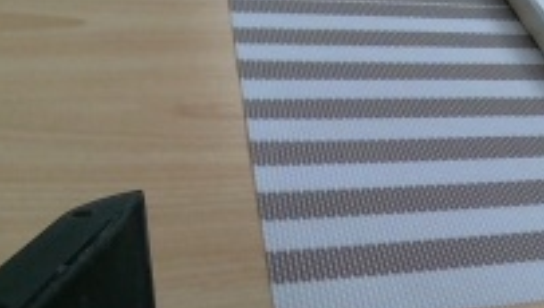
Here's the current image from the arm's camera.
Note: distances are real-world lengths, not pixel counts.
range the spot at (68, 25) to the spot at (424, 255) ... 16 cm.
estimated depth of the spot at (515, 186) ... 20 cm.
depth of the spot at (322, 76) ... 23 cm.
